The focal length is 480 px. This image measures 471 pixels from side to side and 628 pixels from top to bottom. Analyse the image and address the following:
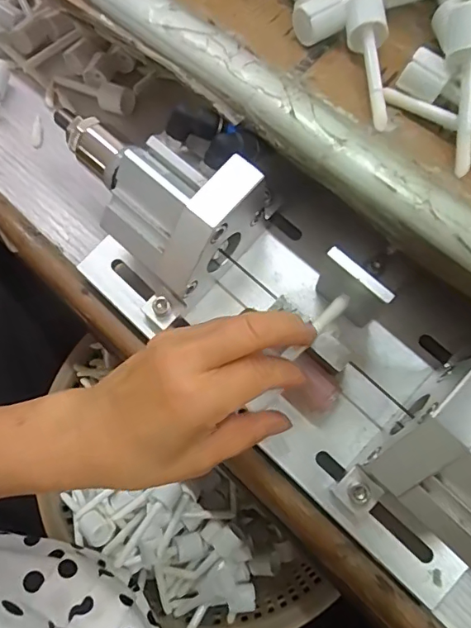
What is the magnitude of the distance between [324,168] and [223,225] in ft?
0.186

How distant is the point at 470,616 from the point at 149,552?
0.231 m

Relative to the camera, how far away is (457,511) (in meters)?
0.222

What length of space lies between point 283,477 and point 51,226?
230mm

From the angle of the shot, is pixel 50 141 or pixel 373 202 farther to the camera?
pixel 50 141

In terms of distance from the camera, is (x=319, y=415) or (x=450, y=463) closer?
(x=450, y=463)

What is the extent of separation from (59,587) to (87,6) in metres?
0.335

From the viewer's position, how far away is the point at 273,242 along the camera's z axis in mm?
300

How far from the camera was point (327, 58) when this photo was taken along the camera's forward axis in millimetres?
265

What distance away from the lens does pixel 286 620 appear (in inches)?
15.58

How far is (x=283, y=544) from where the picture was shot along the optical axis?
1.567 ft

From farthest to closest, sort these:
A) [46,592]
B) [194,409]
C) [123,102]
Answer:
[123,102] > [46,592] > [194,409]

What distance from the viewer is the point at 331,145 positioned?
22.9 centimetres

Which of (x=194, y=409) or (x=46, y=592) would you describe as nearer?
(x=194, y=409)

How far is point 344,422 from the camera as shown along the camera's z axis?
0.276 metres

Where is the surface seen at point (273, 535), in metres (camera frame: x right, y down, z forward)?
(0.038, 0.222, 0.486)

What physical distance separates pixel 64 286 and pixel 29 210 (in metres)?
0.076

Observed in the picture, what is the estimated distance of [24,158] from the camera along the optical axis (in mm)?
365

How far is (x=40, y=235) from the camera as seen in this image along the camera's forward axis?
0.331 meters

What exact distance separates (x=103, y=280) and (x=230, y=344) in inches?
5.18

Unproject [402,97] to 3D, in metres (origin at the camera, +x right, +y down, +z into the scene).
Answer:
(0.085, -0.110, 0.245)

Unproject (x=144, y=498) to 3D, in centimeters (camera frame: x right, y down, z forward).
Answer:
(-7.8, 15.8, 41.2)

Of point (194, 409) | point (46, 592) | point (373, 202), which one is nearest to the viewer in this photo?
point (194, 409)
